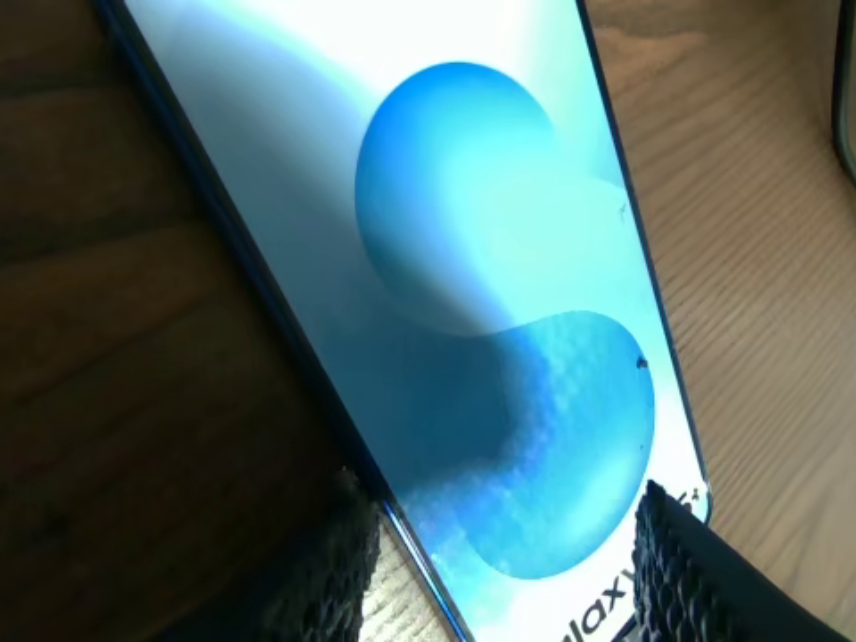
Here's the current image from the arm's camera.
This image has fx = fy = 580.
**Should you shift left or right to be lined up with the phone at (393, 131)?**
left

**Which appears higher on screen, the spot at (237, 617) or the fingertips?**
the fingertips

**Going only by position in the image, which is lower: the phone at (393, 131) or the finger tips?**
the finger tips

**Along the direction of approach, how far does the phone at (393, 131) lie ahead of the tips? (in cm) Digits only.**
1.9

